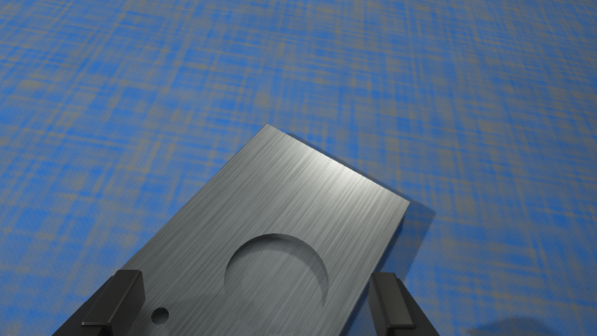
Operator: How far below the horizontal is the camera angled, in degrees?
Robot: 51°
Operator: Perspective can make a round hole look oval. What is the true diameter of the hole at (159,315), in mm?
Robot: 6 millimetres
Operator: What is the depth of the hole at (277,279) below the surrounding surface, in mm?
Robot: 4 millimetres
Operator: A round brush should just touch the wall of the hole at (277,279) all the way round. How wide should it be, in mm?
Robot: 41 millimetres
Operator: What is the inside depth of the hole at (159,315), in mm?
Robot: 5 millimetres
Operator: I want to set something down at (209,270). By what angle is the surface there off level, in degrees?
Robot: 0°
